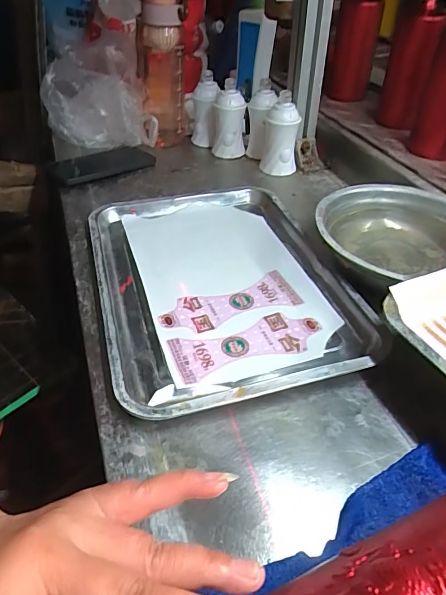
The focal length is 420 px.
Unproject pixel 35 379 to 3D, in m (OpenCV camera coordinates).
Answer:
(-0.243, 0.106, 0.548)

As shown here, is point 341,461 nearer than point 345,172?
Yes

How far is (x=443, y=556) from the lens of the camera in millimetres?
161

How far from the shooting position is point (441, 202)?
0.546 meters

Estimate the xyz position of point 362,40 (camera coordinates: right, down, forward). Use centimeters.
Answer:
(29.1, -53.5, 88.7)

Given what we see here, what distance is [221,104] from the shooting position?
720mm

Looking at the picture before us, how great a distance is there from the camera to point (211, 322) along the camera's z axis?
0.437m

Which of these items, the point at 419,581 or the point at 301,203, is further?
the point at 301,203

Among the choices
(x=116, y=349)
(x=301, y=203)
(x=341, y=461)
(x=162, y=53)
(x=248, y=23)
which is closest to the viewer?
(x=341, y=461)

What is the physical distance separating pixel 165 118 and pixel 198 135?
102 mm

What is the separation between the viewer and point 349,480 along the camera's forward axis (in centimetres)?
31.6

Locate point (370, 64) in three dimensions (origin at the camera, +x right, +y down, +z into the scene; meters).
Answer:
(0.333, -0.528, 0.961)

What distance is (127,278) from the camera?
48.3 cm

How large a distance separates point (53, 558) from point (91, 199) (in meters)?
0.531

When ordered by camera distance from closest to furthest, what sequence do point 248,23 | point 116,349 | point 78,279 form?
point 116,349
point 78,279
point 248,23

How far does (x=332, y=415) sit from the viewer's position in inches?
14.04

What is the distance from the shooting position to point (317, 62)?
66.9cm

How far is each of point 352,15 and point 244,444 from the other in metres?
0.852

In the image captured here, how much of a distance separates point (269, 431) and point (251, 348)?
8.9cm

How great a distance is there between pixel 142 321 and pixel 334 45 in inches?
30.76

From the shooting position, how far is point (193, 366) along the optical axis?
388 mm

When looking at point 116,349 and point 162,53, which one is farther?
point 162,53

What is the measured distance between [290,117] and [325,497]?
54.9cm
